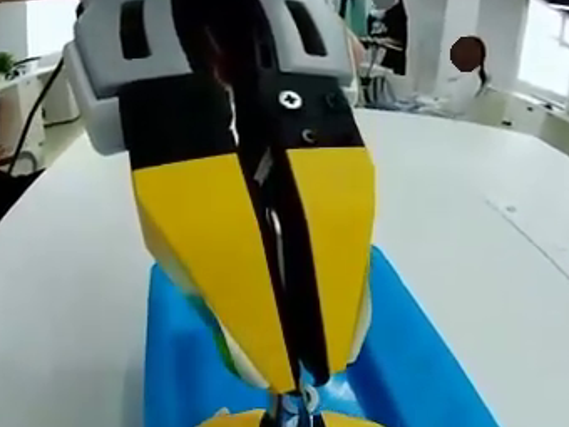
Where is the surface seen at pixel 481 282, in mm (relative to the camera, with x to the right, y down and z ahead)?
(160, 53, 253)

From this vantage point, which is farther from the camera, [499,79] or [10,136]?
[499,79]

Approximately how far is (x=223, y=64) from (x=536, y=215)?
44.8 cm

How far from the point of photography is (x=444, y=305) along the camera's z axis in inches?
8.97

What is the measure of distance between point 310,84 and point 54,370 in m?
0.199

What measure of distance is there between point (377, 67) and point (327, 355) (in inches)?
93.61

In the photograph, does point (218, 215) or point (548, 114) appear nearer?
point (218, 215)

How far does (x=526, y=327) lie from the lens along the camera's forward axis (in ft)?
0.681

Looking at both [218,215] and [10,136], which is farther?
[10,136]

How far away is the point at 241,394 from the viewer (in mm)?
159

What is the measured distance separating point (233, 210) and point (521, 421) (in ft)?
0.654

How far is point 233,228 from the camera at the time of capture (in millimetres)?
64

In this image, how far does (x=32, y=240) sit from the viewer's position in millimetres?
269

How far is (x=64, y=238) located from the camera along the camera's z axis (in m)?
0.274

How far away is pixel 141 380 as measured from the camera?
0.533ft

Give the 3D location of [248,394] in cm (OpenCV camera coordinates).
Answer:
(-1.9, 9.0, 15.9)

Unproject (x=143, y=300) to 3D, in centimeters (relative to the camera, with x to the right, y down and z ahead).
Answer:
(-9.5, 5.6, 21.7)

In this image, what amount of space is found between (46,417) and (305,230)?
17.5 cm

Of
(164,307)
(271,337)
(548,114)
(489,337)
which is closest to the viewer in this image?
(271,337)

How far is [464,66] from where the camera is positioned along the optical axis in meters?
1.901

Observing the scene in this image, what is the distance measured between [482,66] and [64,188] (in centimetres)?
230.0

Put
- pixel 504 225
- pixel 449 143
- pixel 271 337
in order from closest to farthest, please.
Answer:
1. pixel 271 337
2. pixel 504 225
3. pixel 449 143

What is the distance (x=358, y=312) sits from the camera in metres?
0.070
